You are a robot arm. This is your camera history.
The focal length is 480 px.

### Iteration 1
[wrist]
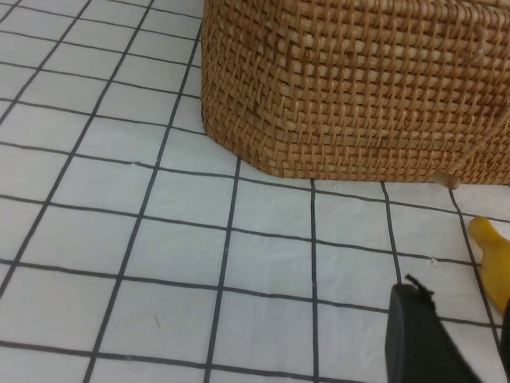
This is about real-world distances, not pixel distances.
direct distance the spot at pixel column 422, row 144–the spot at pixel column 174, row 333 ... 17.6 cm.
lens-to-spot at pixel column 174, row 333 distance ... 21.1 cm.
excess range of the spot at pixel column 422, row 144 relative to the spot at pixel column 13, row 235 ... 4.8 cm.
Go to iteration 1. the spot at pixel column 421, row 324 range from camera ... 9.1 cm.

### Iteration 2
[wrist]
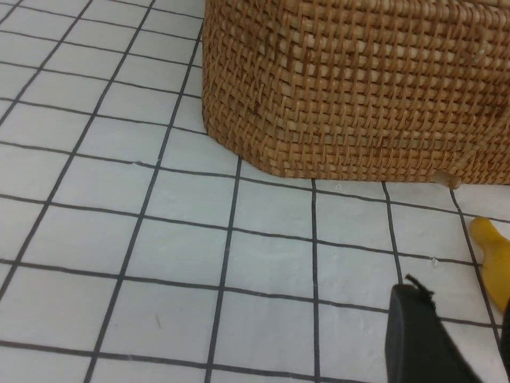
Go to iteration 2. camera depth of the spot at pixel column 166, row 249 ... 24.1 cm.
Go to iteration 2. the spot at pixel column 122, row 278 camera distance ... 22.6 cm.
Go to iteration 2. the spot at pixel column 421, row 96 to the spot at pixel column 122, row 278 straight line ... 18.0 cm.
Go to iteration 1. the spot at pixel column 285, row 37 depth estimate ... 23.1 cm.
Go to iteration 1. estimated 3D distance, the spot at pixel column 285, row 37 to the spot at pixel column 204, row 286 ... 12.5 cm.
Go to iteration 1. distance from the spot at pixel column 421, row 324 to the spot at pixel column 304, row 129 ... 18.5 cm.
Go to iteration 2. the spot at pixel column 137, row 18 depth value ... 39.2 cm.
